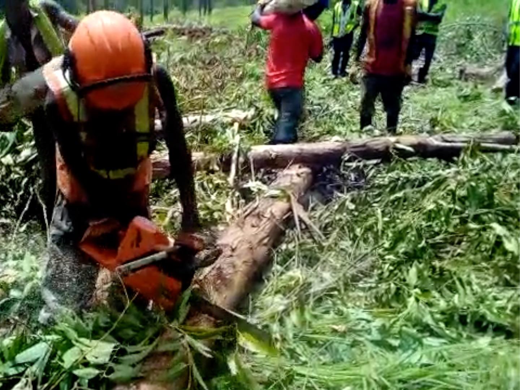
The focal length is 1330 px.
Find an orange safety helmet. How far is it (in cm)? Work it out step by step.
Location: (109, 60)
Opposite edges: (96, 11), (121, 109)
Span in the image = √((121 - 96)² + (109 - 11)²) = 101 px
Actual span ≈ 34.0 cm
Distance from the camera = focal length · actual span / span in the image = 1330 · 34.0 / 101 = 447.7 cm
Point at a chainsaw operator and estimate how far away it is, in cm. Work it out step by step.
Location: (106, 146)
Opposite edges: (83, 307), (122, 15)
Span in the image = √((122 - 83)² + (307 - 15)²) = 295 px
Actual span ≈ 104.5 cm
Distance from the camera = focal length · actual span / span in the image = 1330 · 104.5 / 295 = 471.1 cm
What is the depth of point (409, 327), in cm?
443.2
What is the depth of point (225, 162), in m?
5.112
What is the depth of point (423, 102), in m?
4.687
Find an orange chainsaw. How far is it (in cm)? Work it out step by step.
Location: (154, 266)
Opposite edges: (90, 225), (270, 341)
Span in the image = √((270 - 90)² + (341 - 225)²) = 214 px
Actual span ≈ 74.2 cm
Distance from the camera = focal length · actual span / span in the image = 1330 · 74.2 / 214 = 461.1 cm
